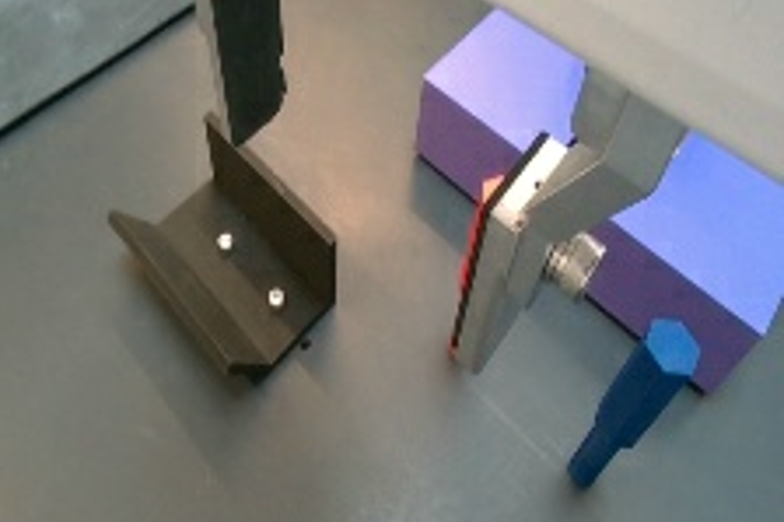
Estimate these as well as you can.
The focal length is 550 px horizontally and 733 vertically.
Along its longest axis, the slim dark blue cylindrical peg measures 3.8 inches.
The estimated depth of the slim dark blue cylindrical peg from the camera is 8.9 inches.
